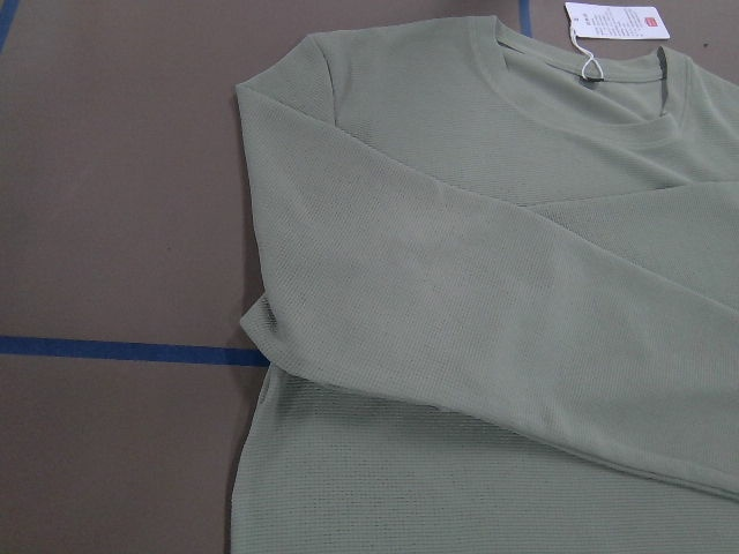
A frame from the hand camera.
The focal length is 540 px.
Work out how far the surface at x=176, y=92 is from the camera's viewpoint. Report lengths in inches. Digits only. 14.8
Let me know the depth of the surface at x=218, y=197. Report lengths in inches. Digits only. 13.8
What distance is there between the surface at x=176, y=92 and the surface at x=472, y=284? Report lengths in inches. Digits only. 9.6
